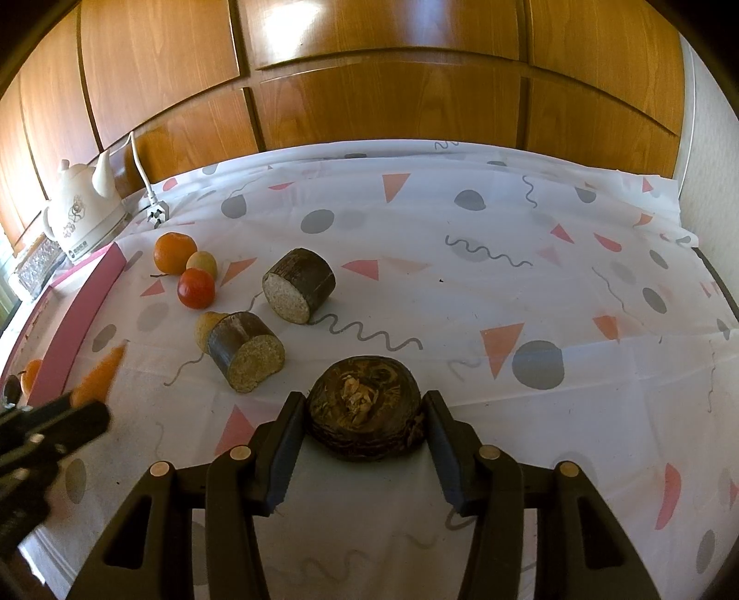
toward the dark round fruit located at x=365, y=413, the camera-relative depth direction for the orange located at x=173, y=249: closer
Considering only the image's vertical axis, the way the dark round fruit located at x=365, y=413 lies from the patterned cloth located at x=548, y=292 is down.
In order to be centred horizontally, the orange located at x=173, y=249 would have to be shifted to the right.
